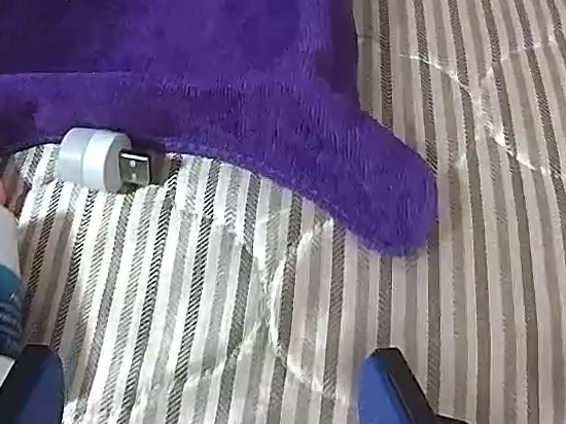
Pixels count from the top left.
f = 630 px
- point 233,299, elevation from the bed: 0.0 inches
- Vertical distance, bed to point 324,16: 1.4 inches
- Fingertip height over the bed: 2.5 inches
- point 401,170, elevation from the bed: 0.9 inches
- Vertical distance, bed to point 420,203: 0.7 inches
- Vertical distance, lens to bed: 7.5 inches
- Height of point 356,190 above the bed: 0.6 inches
